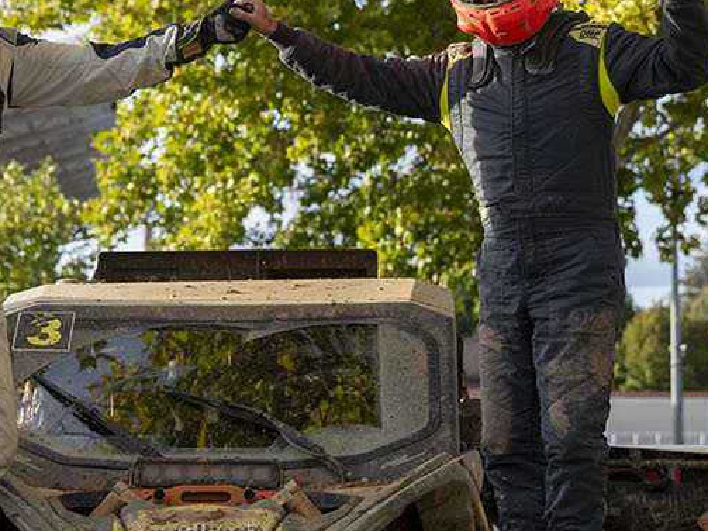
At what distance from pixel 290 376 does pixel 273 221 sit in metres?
16.4

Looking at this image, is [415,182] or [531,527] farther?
[415,182]

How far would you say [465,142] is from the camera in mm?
6050

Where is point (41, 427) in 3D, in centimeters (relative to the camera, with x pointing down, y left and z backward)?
(55, 106, -603)

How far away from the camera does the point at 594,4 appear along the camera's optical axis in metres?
12.8

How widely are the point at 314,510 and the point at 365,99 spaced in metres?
1.68

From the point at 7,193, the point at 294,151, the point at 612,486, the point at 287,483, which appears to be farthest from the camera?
the point at 7,193

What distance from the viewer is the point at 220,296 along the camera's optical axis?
637cm

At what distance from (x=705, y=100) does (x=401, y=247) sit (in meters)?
4.08

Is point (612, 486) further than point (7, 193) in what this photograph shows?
No

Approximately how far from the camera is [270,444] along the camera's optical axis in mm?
5869

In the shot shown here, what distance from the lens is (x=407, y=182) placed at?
2125 centimetres

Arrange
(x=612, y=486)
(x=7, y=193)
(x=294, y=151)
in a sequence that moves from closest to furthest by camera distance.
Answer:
(x=612, y=486), (x=294, y=151), (x=7, y=193)

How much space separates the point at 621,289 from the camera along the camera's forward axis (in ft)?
19.1

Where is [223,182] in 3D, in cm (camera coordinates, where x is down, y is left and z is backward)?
(-100, 159, -2174)

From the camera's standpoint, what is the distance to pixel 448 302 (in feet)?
21.3

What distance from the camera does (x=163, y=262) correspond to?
732 centimetres

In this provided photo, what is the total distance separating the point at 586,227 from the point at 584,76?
0.50 metres

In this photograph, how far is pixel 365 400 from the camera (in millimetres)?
6023

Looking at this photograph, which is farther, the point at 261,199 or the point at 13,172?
the point at 13,172

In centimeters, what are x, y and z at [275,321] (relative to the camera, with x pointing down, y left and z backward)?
(20, 27, -623)

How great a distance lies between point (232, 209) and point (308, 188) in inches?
40.8

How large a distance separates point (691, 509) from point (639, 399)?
43532 millimetres
